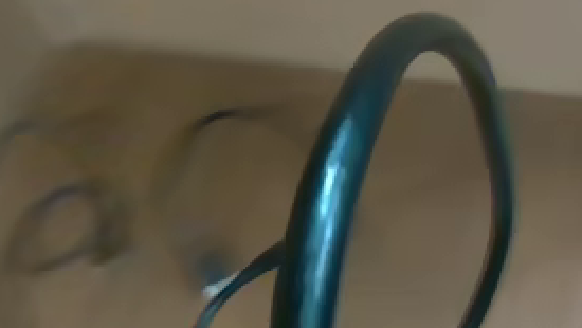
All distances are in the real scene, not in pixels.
[INFO] pixel (233,252) distance from pixel (255,305): 2.1 inches
[INFO] distant one of pixel (259,53), pixel (255,305): pixel (259,53)
[INFO] pixel (206,30) distance from lens: 26.7 inches
[INFO] distance camera to pixel (390,280): 20.1 inches
[INFO] dist pixel (206,30) to pixel (259,53): 2.2 inches
[INFO] farther from lens, pixel (530,297) or pixel (233,252): pixel (233,252)
[INFO] pixel (396,314) camera range: 19.5 inches
[INFO] pixel (390,280) to pixel (396,314) straight line: 1.1 inches
